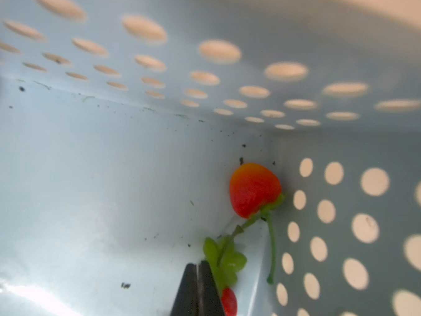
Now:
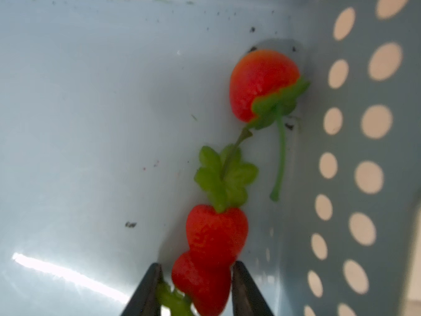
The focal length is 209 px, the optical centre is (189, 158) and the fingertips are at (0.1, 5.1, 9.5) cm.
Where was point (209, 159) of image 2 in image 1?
[210, 249]
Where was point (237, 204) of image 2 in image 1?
[228, 285]
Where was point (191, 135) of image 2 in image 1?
[190, 216]
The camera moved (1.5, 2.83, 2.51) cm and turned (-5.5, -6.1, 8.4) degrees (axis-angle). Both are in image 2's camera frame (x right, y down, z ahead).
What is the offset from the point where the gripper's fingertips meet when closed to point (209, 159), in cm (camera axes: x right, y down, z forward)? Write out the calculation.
In image 1: (210, 249)
Lens distortion: small, but non-square pixels can throw off triangulation
Estimated depth: about 9.1 cm
Right of the camera = (x - centre x) * depth / focal length = (209 - 189) * 9.1 / 209 = 0.9 cm
Down from the camera = (y - centre y) * depth / focal length = (159 - 158) * 9.1 / 209 = 0.0 cm
From the fingertips = (right, down, depth) - fingertips = (0.9, 0.0, 9.1) - (0.1, 5.1, 9.5) = (0.8, -5.1, -0.4) cm
If I closed now, would that point be between the fingertips? no
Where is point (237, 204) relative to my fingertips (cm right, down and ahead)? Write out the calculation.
In image 1: (228, 285)
Lens distortion: small, but non-square pixels can throw off triangulation
Estimated depth: about 9.1 cm
Right of the camera = (x - centre x) * depth / focal length = (237 - 189) * 9.1 / 209 = 2.1 cm
Down from the camera = (y - centre y) * depth / focal length = (204 - 158) * 9.1 / 209 = 2.0 cm
From the fingertips = (right, down, depth) - fingertips = (2.1, 2.0, 9.1) - (0.1, 5.1, 9.5) = (2.0, -3.1, -0.4) cm
If I closed now, would that point be between the fingertips? no
